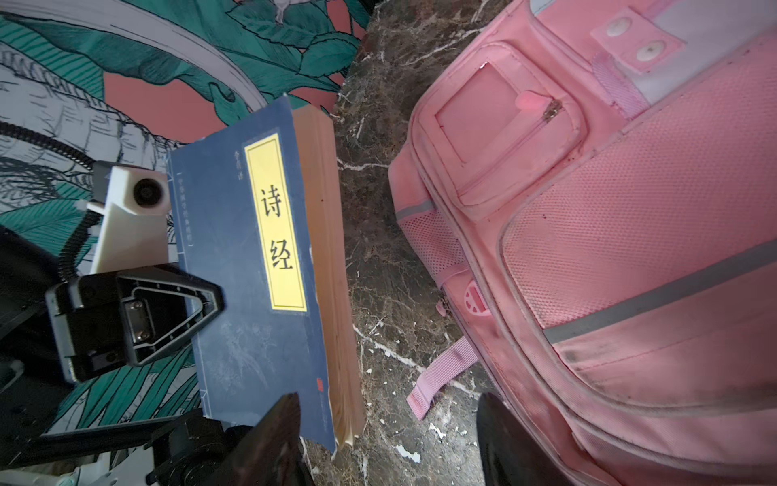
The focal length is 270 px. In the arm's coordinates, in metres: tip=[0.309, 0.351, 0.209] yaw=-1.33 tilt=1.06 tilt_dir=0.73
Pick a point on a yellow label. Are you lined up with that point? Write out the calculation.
Yellow label: pixel (263, 152)
Where the gripper would land, going straight down: (518, 391)
Error right in the image: about -0.060 m
Error up in the image: about 0.119 m
Image right, in the arm's axes = (cos(yaw), sin(yaw)) = (cos(-1.33), sin(-1.33)) = (0.238, -0.971)
Image up, in the arm's axes = (-sin(yaw), cos(yaw)) = (0.971, 0.238)
Move = error right * image right + error up * image up = -0.060 * (0.238, -0.971) + 0.119 * (0.971, 0.238) = (0.101, 0.087) m
Target = tip + move = (0.309, 0.351) + (0.101, 0.087) = (0.410, 0.438) m
Distance to move = sqrt(0.101^2 + 0.087^2) = 0.133 m
Lined up (within 0.02 m)? 0.133 >= 0.02, so no
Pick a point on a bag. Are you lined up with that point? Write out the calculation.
Bag: pixel (584, 169)
Where the gripper would land, going straight down: (518, 391)
Error right in the image: about 0.079 m
Error up in the image: about 0.135 m
Image right, in the arm's axes = (cos(yaw), sin(yaw)) = (cos(-1.33), sin(-1.33)) = (0.238, -0.971)
Image up, in the arm's axes = (-sin(yaw), cos(yaw)) = (0.971, 0.238)
Move = error right * image right + error up * image up = 0.079 * (0.238, -0.971) + 0.135 * (0.971, 0.238) = (0.150, -0.045) m
Target = tip + move = (0.309, 0.351) + (0.150, -0.045) = (0.459, 0.306) m
Distance to move = sqrt(0.150^2 + (-0.045)^2) = 0.157 m
Lined up (within 0.02 m)? 0.157 >= 0.02, so no
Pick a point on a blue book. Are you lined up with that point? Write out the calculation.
Blue book: pixel (236, 174)
Where the gripper would land, going straight down: (518, 391)
Error right in the image: about -0.088 m
Error up in the image: about 0.116 m
Image right, in the arm's axes = (cos(yaw), sin(yaw)) = (cos(-1.33), sin(-1.33)) = (0.238, -0.971)
Image up, in the arm's axes = (-sin(yaw), cos(yaw)) = (0.971, 0.238)
Move = error right * image right + error up * image up = -0.088 * (0.238, -0.971) + 0.116 * (0.971, 0.238) = (0.092, 0.113) m
Target = tip + move = (0.309, 0.351) + (0.092, 0.113) = (0.401, 0.464) m
Distance to move = sqrt(0.092^2 + 0.113^2) = 0.146 m
Lined up (within 0.02 m)? 0.146 >= 0.02, so no
